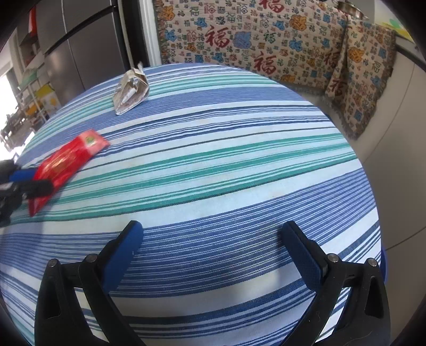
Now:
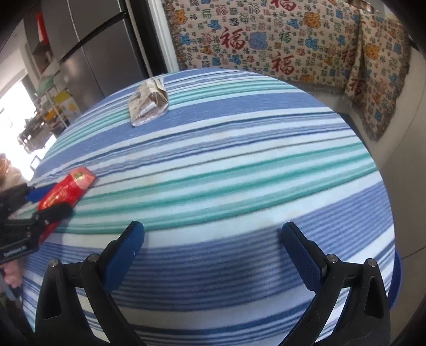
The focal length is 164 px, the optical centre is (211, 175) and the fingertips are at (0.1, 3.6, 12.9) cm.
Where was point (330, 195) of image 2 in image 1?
[312, 177]
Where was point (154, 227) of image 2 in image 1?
[138, 207]
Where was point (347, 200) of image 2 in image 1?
[329, 182]
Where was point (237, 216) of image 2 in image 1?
[223, 195]
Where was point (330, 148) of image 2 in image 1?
[310, 136]
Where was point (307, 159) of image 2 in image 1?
[288, 144]
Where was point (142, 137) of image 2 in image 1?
[125, 124]
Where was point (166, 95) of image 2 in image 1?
[146, 80]
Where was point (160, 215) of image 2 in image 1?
[144, 196]
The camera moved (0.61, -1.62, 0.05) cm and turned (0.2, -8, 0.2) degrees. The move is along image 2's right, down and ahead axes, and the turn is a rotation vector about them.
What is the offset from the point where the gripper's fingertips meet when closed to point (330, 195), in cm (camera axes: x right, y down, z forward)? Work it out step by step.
Same point in image 1: (312, 177)
Lens distortion: too large to triangulate
Estimated depth ≈ 11.8 cm
Right of the camera ≈ 10.6 cm
Down from the camera ≈ 1.8 cm
Offset = (right, down, depth) − fingertips = (10.6, 1.8, 11.8) − (0.1, 3.6, 12.9) = (10.5, -1.8, -1.1) cm
Would closing now pinch that exact spot? no
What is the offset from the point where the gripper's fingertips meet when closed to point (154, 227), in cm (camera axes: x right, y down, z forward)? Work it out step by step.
Same point in image 1: (138, 207)
Lens distortion: small
Corrected for the turn = (138, 207) rotated by (-0.2, 8, -0.2) degrees = (164, 206)
Parallax in y = 206 − 227 = -21 px
Pixels from centre = 206 − 175 = 31 px
Depth = (focal length × move down − pixels from centre × move ahead) / parallax = (164 × (-1.62) − 31 × 0.05) / (-21) = (-265.68 − 1.55) / (-21) = -267.23 / (-21) = 12.7 cm
Right of the camera ≈ -4.9 cm
Down from the camera ≈ 4.4 cm
Offset = (right, down, depth) − fingertips = (-4.9, 4.4, 12.7) − (0.1, 3.6, 12.9) = (-5.0, 0.8, -0.2) cm
Would closing now pinch that exact spot? maybe
